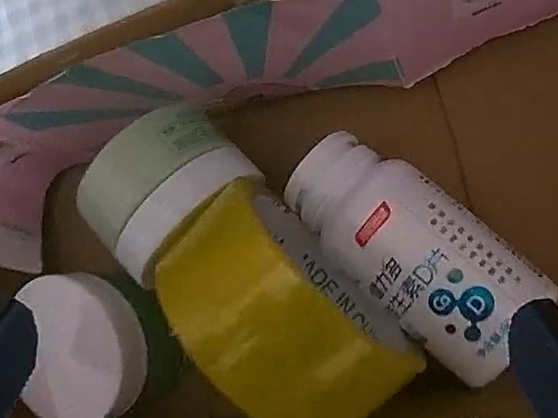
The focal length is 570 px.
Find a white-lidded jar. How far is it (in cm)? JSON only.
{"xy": [81, 362], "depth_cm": 21.3}
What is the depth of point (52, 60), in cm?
19.0
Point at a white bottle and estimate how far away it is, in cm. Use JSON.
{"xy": [423, 252], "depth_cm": 18.2}
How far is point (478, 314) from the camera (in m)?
0.171
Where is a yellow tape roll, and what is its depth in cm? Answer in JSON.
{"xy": [275, 334], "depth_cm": 15.5}
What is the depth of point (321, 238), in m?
0.203
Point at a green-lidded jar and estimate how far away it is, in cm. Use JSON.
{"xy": [166, 179], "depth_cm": 20.2}
